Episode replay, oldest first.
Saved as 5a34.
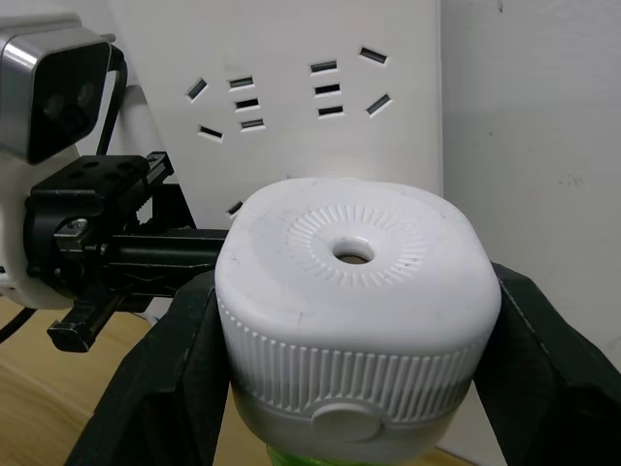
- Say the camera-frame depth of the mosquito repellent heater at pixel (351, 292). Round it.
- 7cm
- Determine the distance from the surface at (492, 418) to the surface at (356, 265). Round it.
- 4cm
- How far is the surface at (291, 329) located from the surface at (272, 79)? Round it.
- 7cm
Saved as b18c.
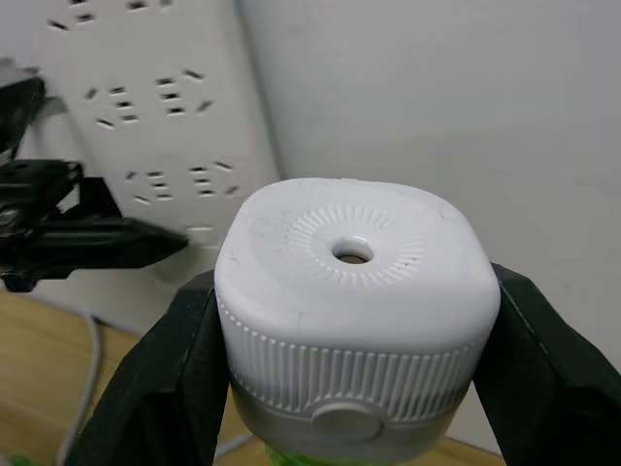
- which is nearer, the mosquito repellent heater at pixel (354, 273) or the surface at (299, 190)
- the mosquito repellent heater at pixel (354, 273)
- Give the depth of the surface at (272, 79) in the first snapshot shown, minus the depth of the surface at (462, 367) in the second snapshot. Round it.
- 4cm
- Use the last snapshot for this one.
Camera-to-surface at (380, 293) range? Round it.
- 7cm
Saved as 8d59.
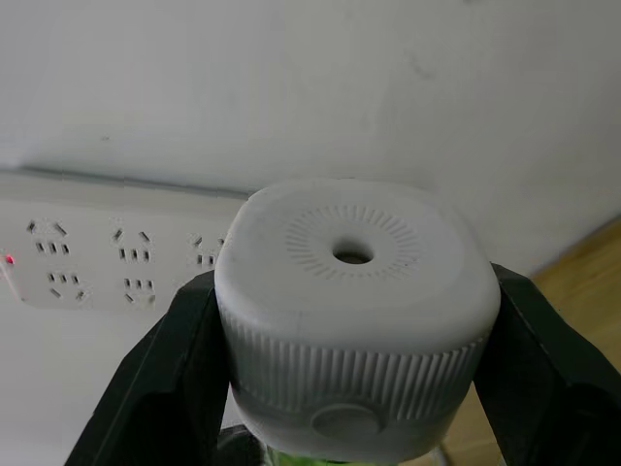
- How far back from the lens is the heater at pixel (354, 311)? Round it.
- 7cm
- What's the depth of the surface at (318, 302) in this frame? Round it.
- 7cm
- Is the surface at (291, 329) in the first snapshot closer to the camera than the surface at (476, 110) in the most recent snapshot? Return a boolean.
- true
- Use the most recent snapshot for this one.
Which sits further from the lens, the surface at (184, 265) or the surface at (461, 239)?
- the surface at (184, 265)
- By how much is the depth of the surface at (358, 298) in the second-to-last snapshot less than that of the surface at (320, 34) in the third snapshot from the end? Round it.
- 3cm
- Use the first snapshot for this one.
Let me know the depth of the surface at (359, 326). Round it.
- 6cm
